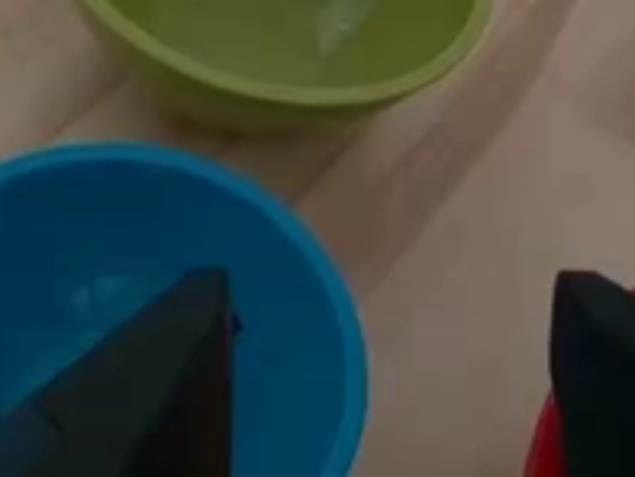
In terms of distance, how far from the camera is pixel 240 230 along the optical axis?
0.380 m

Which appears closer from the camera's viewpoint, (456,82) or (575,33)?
(456,82)

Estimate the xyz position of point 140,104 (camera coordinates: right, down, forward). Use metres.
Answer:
(-0.079, -0.060, 0.461)

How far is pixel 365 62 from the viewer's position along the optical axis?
475mm

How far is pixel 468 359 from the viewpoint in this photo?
0.441 meters

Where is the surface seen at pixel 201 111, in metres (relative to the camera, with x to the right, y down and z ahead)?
(-0.046, -0.051, 0.416)

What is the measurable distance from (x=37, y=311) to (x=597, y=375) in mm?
304

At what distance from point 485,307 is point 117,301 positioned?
16.1cm

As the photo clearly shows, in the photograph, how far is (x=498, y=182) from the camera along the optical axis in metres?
0.500

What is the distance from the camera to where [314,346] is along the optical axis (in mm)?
363

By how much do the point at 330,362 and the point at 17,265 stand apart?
0.112 m

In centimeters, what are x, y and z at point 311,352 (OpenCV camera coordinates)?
(-0.2, 3.9, 36.4)

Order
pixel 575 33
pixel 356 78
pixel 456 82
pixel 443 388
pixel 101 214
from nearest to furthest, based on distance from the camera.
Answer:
pixel 101 214
pixel 443 388
pixel 356 78
pixel 456 82
pixel 575 33

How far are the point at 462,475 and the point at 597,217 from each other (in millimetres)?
159

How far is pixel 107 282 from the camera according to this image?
1.269ft

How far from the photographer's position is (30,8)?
472 mm

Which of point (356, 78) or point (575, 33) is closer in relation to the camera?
point (356, 78)

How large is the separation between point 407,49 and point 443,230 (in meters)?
0.083

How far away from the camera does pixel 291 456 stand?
347mm

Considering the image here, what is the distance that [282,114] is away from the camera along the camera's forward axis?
396mm

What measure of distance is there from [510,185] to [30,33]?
235 millimetres

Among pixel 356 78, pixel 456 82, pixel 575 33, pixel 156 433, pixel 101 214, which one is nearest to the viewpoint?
pixel 156 433
